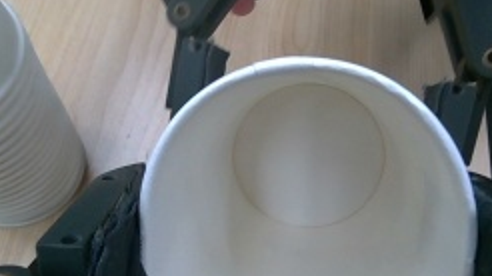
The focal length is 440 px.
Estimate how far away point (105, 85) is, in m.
0.271
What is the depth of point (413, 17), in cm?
31.3
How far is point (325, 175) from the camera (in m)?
0.152
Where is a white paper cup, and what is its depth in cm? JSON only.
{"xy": [311, 223], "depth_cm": 16.1}
